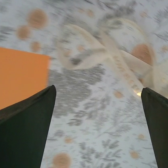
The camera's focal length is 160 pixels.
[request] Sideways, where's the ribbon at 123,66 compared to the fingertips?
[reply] right: 4.7 centimeters
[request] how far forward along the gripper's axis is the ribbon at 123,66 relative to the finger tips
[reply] 12.4 centimeters
